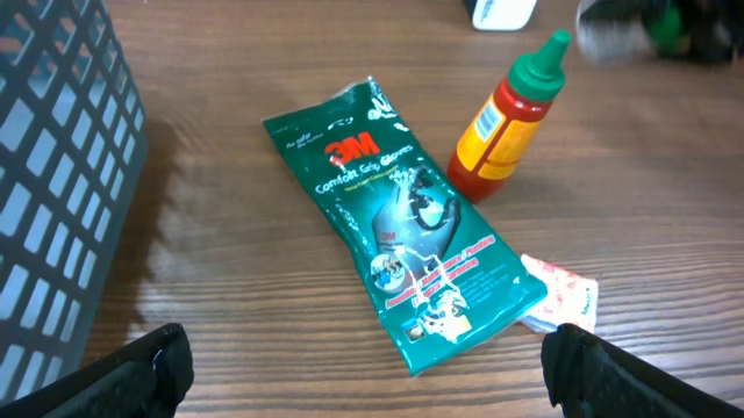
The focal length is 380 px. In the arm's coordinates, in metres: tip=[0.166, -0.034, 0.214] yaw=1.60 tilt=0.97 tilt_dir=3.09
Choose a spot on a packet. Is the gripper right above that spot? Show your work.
Packet: pixel (450, 286)
Where the gripper would land: (337, 395)
Offset right in the image ≈ 0.090 m
Offset up in the image ≈ 0.083 m
Image right, in the arm's axes = (cos(yaw), sin(yaw)) = (cos(1.60), sin(1.60)) = (-0.029, 1.000)
Image up, in the arm's axes = (-sin(yaw), cos(yaw)) = (-1.000, -0.029)
Move = offset right × image right + offset up × image up = 0.090 × (-0.029, 1.000) + 0.083 × (-1.000, -0.029) = (-0.086, 0.088) m
Goal = tip + move = (0.166, -0.034) + (-0.086, 0.088) = (0.080, 0.054) m
Length of the move = √((-0.086)² + 0.088²) = 0.123 m
Lined up (within 0.02 m)? 0.123 ≥ 0.02, so no
